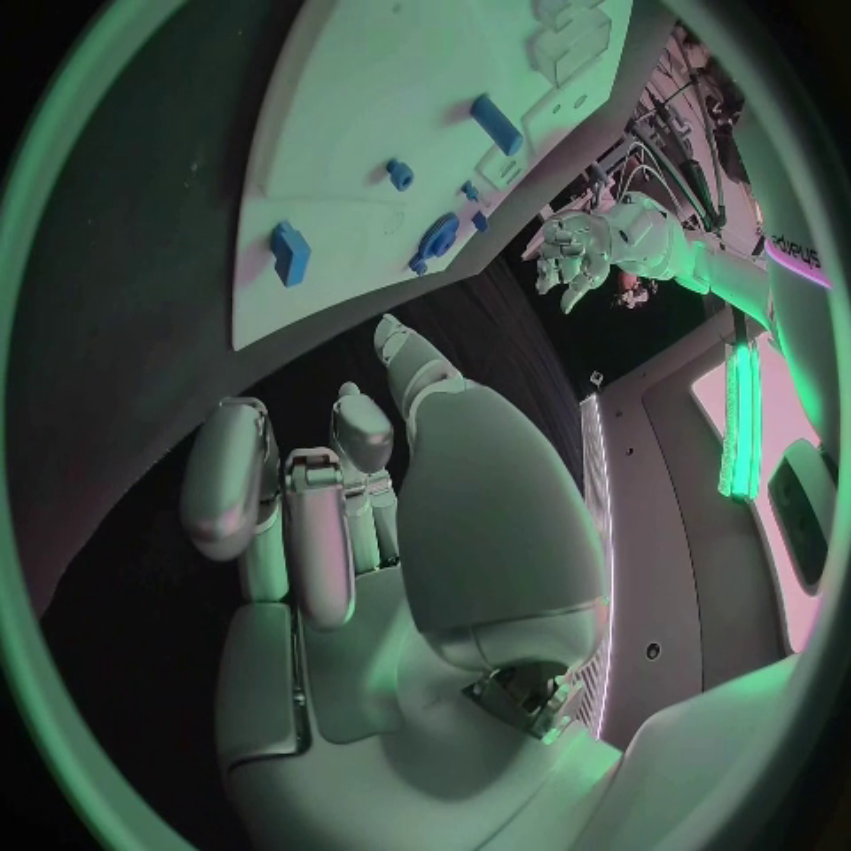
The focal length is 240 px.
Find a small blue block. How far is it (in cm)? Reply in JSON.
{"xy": [289, 252], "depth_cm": 10.2}
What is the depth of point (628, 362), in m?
2.299
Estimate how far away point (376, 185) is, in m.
0.120
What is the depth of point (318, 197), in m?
0.108
